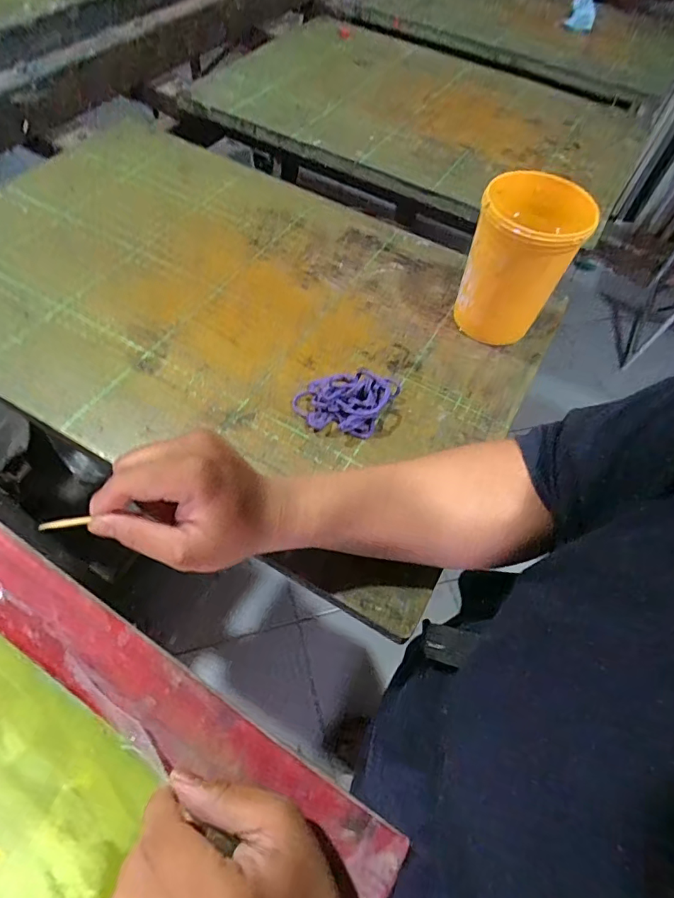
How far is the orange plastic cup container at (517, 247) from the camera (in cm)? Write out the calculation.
Opposite edges: (565, 178), (461, 332)
True size ≈ 16.5 cm
Size in pixels = √((565 − 461)² + (332 − 178)²) = 186 px
Focal length ≈ 490 px
Depth = focal length × true size / size in pixels = 490 × 16.5 / 186 = 43.5 cm
